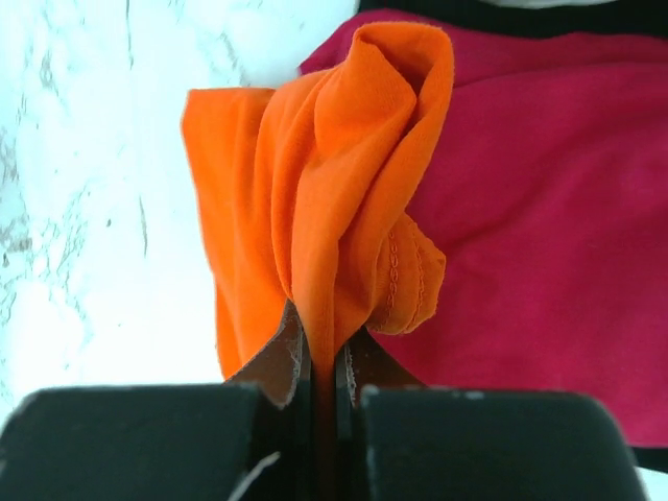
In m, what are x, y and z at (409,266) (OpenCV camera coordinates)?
(0.022, 0.004, 0.117)

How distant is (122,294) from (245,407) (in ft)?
1.059

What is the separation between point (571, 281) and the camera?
0.219m

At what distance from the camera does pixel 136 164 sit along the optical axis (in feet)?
0.985

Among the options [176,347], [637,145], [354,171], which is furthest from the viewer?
[176,347]

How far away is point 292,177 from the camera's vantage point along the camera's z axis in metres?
0.122

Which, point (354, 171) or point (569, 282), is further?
point (569, 282)

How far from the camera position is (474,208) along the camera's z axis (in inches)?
8.86

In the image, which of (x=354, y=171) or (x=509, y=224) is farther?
(x=509, y=224)

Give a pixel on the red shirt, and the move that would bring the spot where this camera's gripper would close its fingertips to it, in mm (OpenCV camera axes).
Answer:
[543, 219], offset (116, -38, 70)

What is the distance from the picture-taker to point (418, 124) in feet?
0.330

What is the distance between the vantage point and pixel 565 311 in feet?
0.723

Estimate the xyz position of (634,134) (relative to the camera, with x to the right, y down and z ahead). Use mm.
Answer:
(154, -60, 206)

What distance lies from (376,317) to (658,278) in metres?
0.177

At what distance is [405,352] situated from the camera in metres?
0.239

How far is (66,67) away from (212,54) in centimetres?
11.8

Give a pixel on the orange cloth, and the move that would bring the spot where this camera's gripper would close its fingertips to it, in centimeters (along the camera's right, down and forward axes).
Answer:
(313, 209), offset (-0.3, -3.2, -4.1)

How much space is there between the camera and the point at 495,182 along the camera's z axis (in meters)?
0.221

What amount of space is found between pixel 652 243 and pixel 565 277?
0.044m
